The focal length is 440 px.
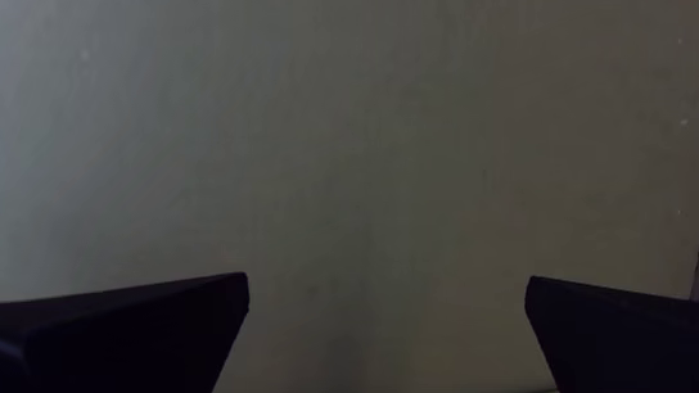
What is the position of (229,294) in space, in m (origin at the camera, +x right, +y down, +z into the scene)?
(-0.028, 0.022, 0.097)

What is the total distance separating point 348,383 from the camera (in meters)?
0.54

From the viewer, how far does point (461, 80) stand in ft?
1.31

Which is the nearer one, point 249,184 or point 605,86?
point 605,86

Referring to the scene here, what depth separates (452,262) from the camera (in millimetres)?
467

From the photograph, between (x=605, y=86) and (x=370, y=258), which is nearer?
(x=605, y=86)

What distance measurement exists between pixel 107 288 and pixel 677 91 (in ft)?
2.47

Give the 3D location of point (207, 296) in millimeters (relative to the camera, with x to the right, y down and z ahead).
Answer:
(-30, 21, 87)

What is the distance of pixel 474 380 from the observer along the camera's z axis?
1.703 ft

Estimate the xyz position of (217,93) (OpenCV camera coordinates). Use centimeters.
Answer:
(-13.7, -10.5, 43.4)

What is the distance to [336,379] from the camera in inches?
21.30

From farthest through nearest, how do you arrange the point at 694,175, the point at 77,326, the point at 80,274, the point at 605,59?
the point at 80,274, the point at 694,175, the point at 605,59, the point at 77,326

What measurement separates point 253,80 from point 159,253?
0.815 feet

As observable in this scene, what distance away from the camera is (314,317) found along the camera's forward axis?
0.51m

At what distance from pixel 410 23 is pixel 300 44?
0.11 meters

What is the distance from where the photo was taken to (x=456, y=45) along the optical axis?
0.39 meters

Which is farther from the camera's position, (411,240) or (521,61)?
(411,240)

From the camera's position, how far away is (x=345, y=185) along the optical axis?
0.45 m

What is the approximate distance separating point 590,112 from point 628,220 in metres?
0.14

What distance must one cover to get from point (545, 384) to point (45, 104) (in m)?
0.75

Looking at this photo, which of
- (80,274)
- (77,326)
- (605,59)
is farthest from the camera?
(80,274)

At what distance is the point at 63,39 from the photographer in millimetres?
430

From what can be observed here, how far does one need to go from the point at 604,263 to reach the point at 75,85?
66.3cm
